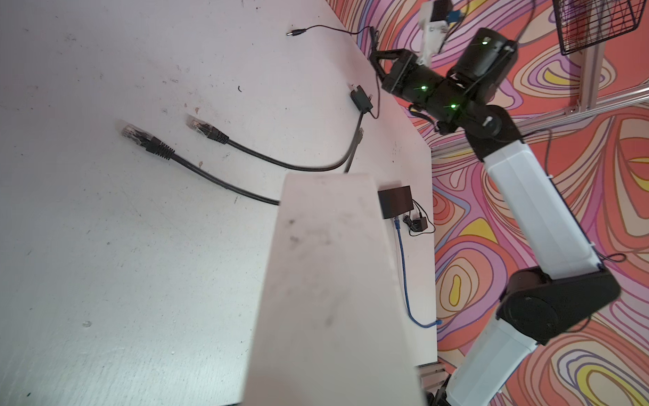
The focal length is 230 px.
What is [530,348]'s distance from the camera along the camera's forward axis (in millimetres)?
346

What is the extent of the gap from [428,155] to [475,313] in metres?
0.532

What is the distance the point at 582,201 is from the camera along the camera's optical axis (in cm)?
64.9

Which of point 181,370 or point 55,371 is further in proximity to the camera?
point 181,370

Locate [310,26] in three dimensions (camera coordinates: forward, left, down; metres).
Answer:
(0.472, 0.029, -0.337)

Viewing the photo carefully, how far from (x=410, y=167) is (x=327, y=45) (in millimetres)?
429

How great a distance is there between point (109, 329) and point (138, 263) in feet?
0.176

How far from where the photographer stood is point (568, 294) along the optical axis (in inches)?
11.76

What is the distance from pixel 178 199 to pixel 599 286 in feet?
1.653

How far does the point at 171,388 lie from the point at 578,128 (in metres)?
1.119

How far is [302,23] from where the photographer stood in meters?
0.455

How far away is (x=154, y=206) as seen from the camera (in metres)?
0.240

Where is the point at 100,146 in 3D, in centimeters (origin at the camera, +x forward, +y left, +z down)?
(21.6, 20.7, -4.9)

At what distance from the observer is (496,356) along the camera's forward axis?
1.225 ft

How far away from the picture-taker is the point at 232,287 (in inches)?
11.33

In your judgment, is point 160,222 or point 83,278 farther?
point 160,222

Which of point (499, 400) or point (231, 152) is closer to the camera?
point (231, 152)

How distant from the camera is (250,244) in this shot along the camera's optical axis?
31.2cm

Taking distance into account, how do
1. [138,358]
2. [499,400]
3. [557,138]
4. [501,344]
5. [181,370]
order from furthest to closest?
[557,138] → [499,400] → [501,344] → [181,370] → [138,358]

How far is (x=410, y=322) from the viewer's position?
24.04 inches

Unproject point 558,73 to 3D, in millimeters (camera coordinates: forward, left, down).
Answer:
(645, -656, -339)

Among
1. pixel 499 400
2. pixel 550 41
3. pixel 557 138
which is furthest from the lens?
pixel 557 138

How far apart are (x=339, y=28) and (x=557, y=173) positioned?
75.9 cm
